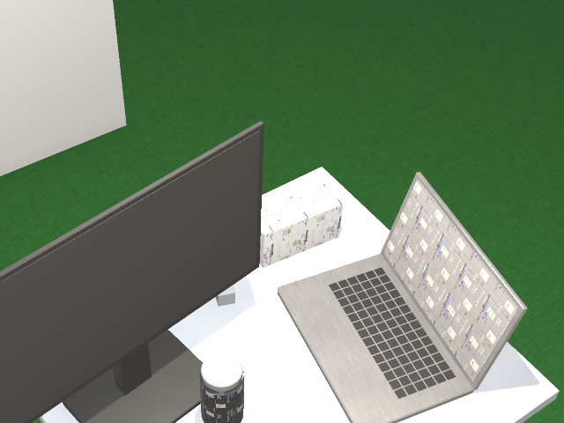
(1) how much farther is the laptop at pixel <407, 316> compared to the jar at pixel <222, 389>
A rough figure will do.
Solution: 25 cm
(2) How far away does the spot at pixel <448, 305> sit from the point where this was shot? A rough figure will do.
Solution: 158 cm
(3) Between the box at pixel <299, 224> and the monitor at pixel <130, 294>, which is further from where the shot was taken?
Solution: the box
(4) How far from the camera would you say the spot at pixel <348, 211> is? A rough figure will do.
Solution: 184 cm
